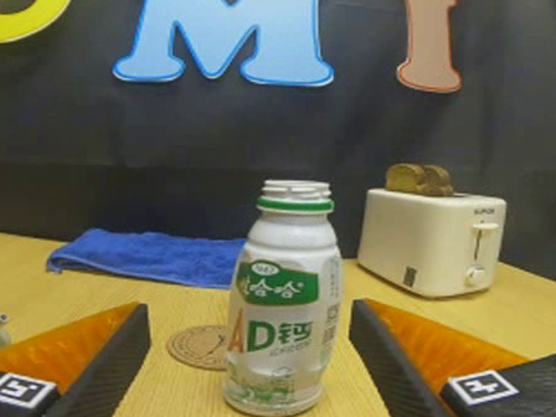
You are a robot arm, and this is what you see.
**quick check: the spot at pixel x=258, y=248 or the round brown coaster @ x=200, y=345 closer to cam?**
spot at pixel x=258, y=248

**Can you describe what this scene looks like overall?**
An open white bottle with a green label stands on a light wooden table between two gripper fingers with orange pads. Behind it are a folded blue towel and a white toaster holding bread, and a round brown coaster lies near the bottle. The backdrop is a dark wall with large colourful letters on it.

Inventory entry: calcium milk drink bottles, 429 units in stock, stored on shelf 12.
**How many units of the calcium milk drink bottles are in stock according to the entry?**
429 units

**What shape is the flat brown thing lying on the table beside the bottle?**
Round and flat, like a disc

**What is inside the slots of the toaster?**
Bread is sticking out of the toaster.

